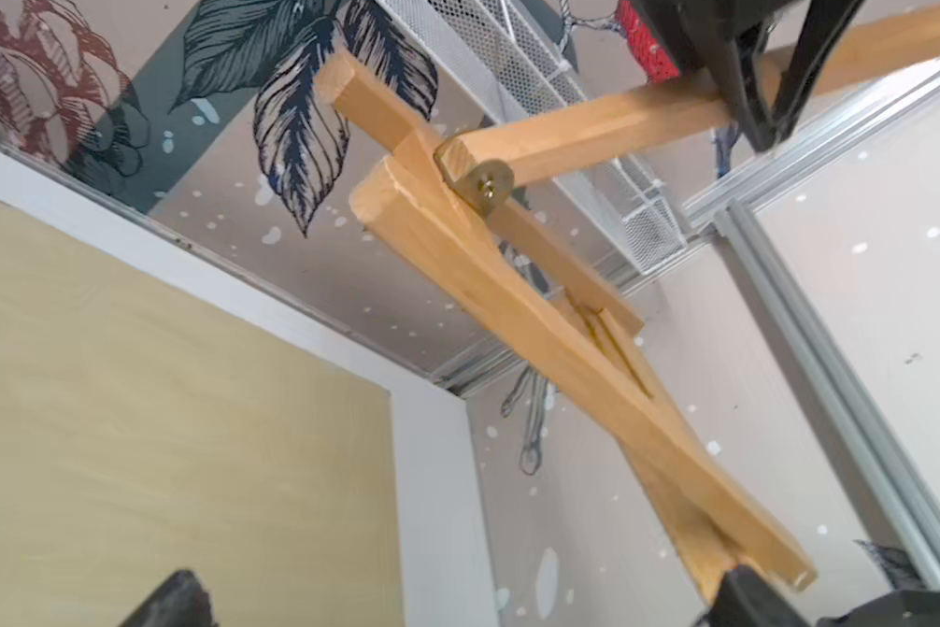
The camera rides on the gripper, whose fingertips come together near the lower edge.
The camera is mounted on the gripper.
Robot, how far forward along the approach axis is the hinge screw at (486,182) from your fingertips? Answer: Roughly 12.6 cm.
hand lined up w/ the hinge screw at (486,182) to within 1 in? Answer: yes
